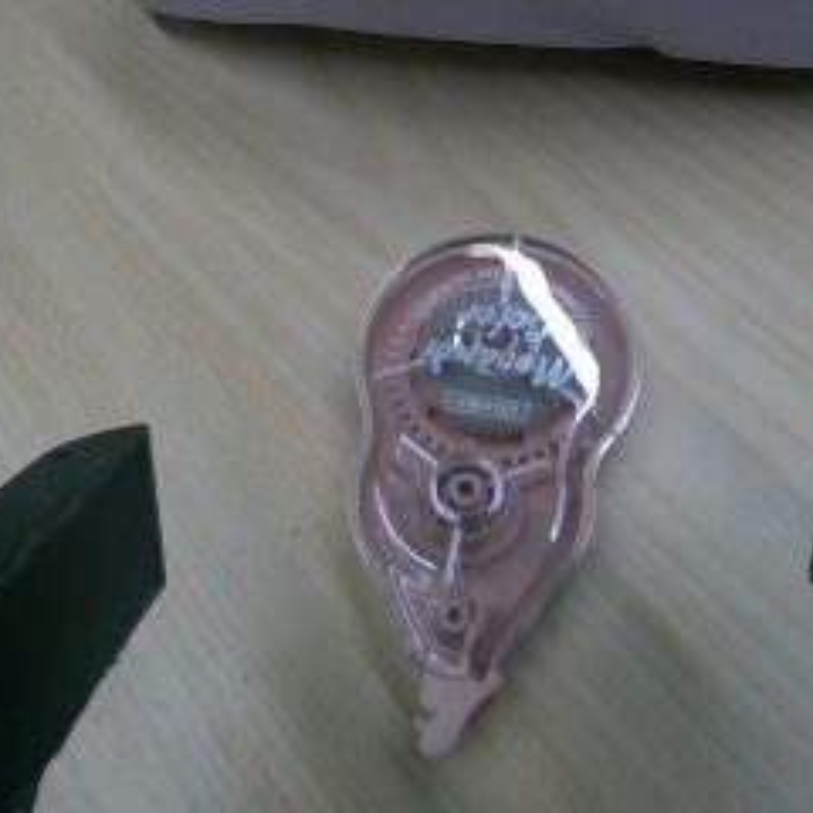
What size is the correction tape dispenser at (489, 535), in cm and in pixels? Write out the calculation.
Actual size ≈ 8.4 cm
Opposite edges: (480, 702), (505, 239)
Apparent size = √((505 − 480)² + (702 − 239)²) = 464 px
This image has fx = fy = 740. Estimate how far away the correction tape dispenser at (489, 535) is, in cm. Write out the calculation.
Distance from the camera = focal length × actual size ÷ apparent size = 740 × 8.4 ÷ 464 = 13.4 cm
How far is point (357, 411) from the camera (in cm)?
14.6
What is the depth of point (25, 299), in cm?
16.1
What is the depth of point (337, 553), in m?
0.133
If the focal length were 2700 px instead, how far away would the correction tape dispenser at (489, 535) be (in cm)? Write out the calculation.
Distance from the camera = focal length × actual size ÷ apparent size = 2700 × 8.4 ÷ 464 = 48.9 cm
